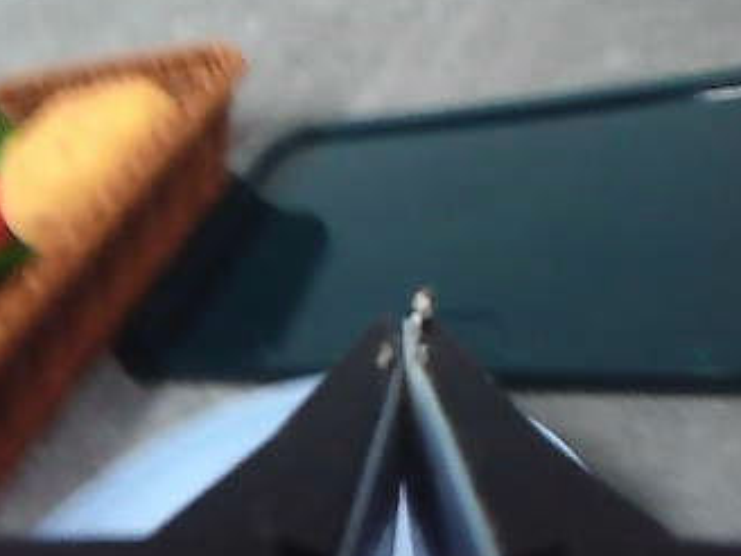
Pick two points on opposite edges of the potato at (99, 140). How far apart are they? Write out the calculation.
Actual size: about 8.7 cm
Edges: (7, 222), (160, 88)
Size in pixels = sqrt((160 - 7)^2 + (222 - 88)^2) = 203 px
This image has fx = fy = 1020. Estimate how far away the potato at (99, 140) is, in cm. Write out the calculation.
Distance from the camera = focal length * actual size / size in pixels = 1020 * 8.7 / 203 = 43.7 cm
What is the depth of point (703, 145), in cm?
38.1
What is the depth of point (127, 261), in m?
0.41
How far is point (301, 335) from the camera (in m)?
0.37
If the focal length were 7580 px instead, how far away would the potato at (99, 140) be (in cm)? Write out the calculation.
Distance from the camera = focal length * actual size / size in pixels = 7580 * 8.7 / 203 = 324.9 cm
